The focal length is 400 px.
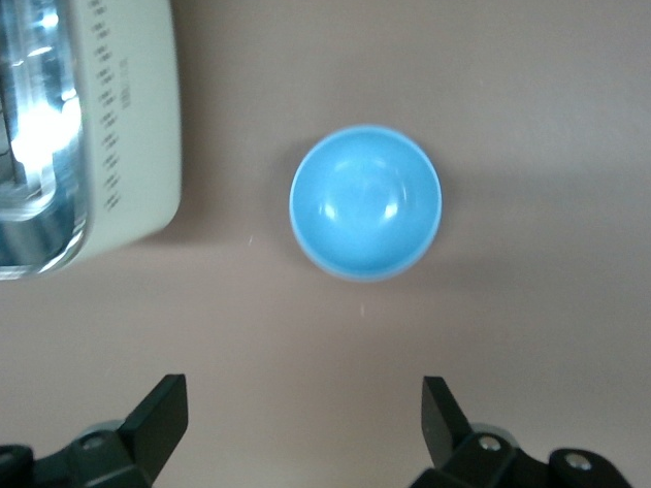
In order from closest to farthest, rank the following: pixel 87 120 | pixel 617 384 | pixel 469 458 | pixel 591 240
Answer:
1. pixel 469 458
2. pixel 87 120
3. pixel 591 240
4. pixel 617 384

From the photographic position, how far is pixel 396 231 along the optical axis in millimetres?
392

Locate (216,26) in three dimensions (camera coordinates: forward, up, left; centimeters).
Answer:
(37.9, 20.6, 10.3)

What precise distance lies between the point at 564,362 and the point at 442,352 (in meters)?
0.138

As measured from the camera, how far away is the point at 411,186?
381 millimetres

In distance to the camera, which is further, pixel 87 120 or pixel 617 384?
pixel 617 384

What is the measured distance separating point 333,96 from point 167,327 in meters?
0.302

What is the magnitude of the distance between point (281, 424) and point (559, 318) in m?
0.333

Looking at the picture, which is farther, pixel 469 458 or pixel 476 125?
pixel 476 125

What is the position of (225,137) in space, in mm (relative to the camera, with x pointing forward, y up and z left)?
(400, 106, 100)

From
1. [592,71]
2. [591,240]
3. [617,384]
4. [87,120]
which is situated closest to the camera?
[87,120]

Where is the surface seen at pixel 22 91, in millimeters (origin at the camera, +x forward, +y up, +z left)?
(236, 90, 178)

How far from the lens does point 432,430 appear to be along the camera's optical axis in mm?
133

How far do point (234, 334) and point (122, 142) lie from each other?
238 millimetres

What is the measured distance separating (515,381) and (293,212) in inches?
12.33

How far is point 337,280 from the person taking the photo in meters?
0.427

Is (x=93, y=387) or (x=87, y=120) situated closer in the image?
(x=87, y=120)

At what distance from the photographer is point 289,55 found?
1.256 ft

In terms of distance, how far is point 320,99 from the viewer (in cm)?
39.1

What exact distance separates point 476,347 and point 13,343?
1.695 ft

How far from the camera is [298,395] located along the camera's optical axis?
0.452m

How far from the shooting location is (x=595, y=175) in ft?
1.303

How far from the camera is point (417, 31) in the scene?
376mm
